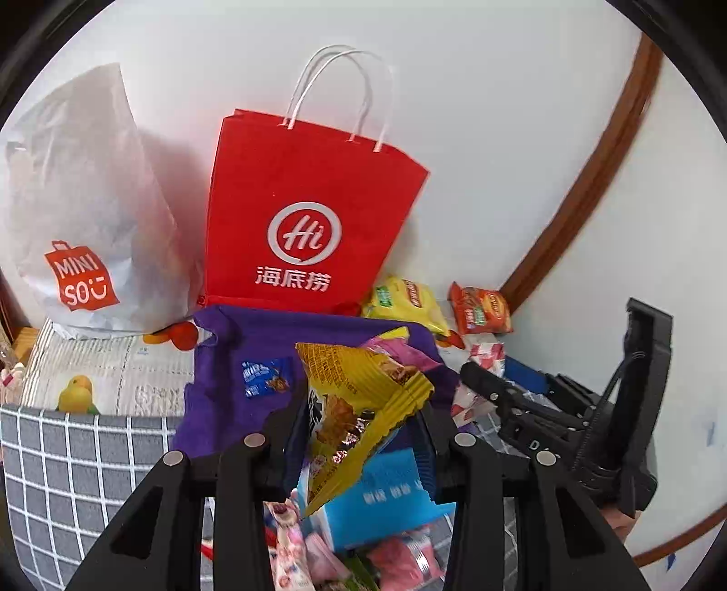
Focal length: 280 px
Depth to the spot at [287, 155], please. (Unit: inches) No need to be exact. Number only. 9
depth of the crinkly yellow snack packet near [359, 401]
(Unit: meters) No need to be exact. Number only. 0.09
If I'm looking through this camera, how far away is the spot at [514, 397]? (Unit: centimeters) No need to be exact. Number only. 15
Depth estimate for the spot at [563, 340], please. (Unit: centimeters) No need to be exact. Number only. 55
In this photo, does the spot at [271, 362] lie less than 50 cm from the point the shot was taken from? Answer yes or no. Yes
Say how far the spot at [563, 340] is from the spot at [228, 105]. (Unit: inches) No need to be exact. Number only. 31
